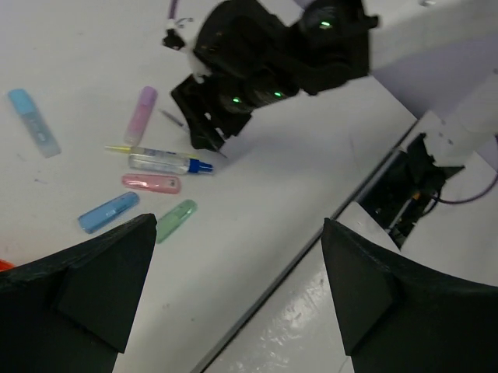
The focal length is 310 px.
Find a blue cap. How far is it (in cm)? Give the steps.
Pixel: (198, 167)
Opposite edges: (190, 165), (212, 166)
Apparent span = √((212 - 190)² + (166 - 165)²) = 22 px
Physical span ≈ 3.6 cm
Distance from the camera = focal length · physical span / apparent span = 310 · 3.6 / 22 = 50.7 cm
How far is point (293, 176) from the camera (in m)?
0.565
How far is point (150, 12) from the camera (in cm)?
62.5
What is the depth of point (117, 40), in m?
0.569
